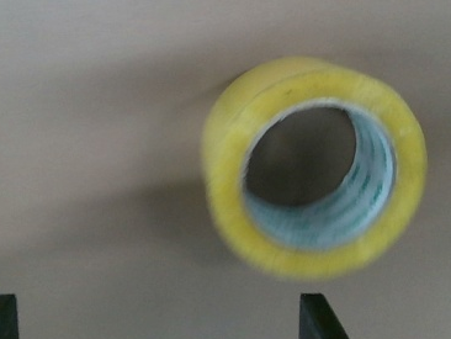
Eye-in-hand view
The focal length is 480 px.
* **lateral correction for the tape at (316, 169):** right
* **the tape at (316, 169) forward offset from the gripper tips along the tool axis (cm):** 12.0
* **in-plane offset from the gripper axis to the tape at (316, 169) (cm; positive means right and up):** 8.4, 2.5
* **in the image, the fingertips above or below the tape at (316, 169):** below
